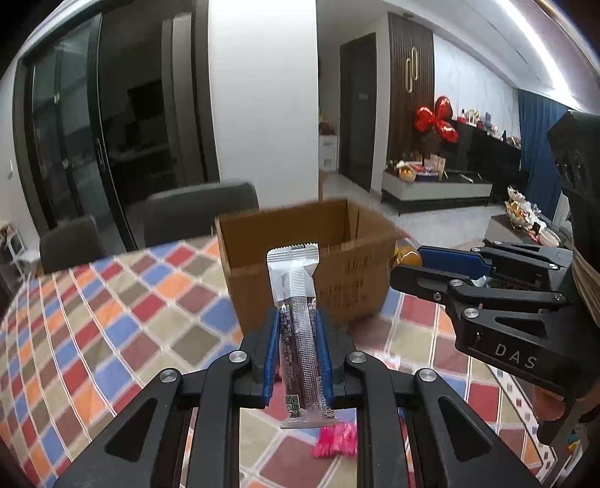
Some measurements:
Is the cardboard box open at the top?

Yes, the cardboard box is open at the top.

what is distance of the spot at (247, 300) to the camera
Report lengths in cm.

roughly 24.9 centimetres

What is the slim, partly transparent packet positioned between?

The jaws of the black gripper.

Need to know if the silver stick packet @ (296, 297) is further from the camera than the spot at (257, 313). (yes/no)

no

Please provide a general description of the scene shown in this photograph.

The photograph shows an indoor living space with a table covered in a multicoloured checkered pattern, on which an open cardboard box stands. In the foreground, black gripper jaws hold a slim, partly transparent packet, and another black gripper device is visible at the right. Dark chairs, a glass-panelled door and a blue curtain can be seen in the background.

